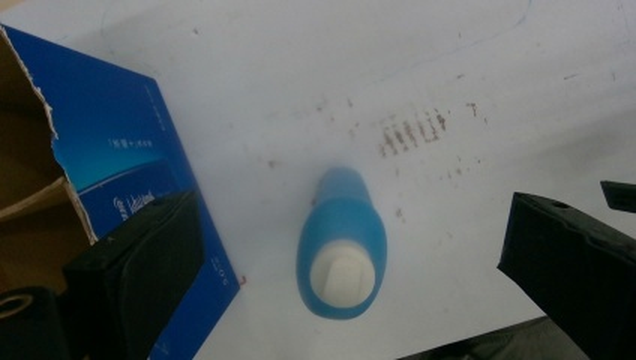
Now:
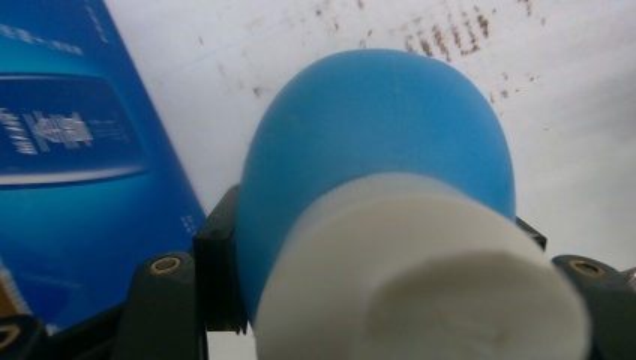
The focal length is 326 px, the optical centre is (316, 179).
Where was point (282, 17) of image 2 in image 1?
[292, 111]
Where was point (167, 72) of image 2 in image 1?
[204, 148]
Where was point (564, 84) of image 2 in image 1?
[503, 166]
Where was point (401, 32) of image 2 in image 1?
[380, 124]
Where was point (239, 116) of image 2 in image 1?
[257, 181]
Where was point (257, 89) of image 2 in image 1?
[271, 162]
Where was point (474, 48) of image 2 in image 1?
[435, 138]
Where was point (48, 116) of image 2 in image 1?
[137, 197]
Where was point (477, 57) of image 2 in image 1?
[437, 144]
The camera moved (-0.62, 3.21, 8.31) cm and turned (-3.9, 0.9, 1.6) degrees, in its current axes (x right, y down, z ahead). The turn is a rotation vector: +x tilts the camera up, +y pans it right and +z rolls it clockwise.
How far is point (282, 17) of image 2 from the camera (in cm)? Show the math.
Same point in image 1: (292, 111)
Lens distortion: small
With the camera's turn undone = (292, 111) rotated by (3.9, -0.9, -1.6) degrees = (284, 88)
Shift in y = 88 − 17 = 71 px
Pixels from centre = 88 − 179 = -91 px
Depth = (focal length × move down − pixels from centre × move ahead) ÷ shift = (326 × 3.21 − (-91) × 8.31) ÷ 71 = (1046.46 − (-756.21)) ÷ 71 = 1802.67 ÷ 71 = 25.4 cm
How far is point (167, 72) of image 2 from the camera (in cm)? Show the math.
Same point in image 1: (204, 148)
Lens distortion: small
With the camera's turn undone = (204, 148) rotated by (3.9, -0.9, -1.6) degrees = (196, 128)
Shift in y = 128 − 72 = 56 px
Pixels from centre = 128 − 179 = -51 px
Depth = (focal length × move down − pixels from centre × move ahead) ÷ shift = (326 × 3.21 − (-51) × 8.31) ÷ 56 = (1046.46 − (-423.81)) ÷ 56 = 1470.27 ÷ 56 = 26.3 cm
